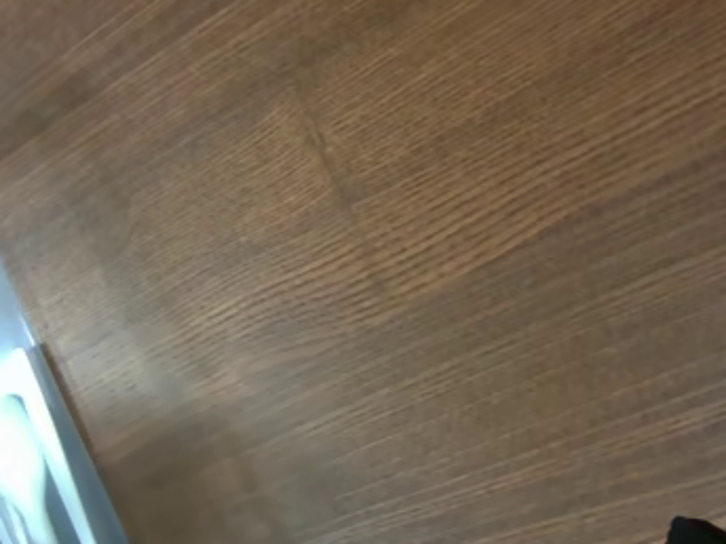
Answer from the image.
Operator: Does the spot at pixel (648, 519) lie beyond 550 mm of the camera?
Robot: Nope
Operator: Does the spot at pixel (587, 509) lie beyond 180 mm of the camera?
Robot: Yep
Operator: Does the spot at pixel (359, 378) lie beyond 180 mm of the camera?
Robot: Yep
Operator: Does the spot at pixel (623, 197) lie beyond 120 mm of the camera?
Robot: Yep
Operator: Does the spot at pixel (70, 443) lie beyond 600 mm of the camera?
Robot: Nope
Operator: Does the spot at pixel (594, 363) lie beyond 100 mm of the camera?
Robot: Yep
